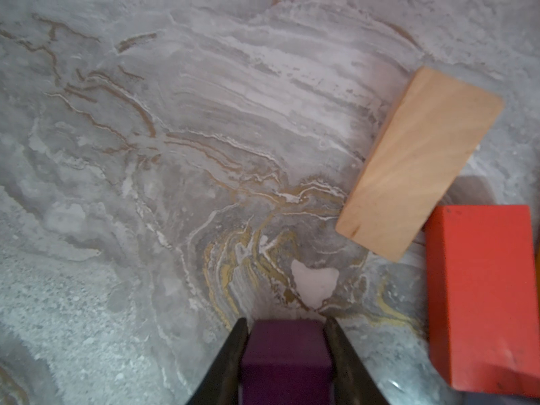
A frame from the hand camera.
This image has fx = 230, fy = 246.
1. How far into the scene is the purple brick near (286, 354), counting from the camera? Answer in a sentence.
From the lens, the purple brick near (286, 354) is about 75 mm away.
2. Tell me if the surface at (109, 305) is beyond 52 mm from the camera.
yes
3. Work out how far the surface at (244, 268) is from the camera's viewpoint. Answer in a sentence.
The camera is separated from the surface at (244, 268) by 106 mm.
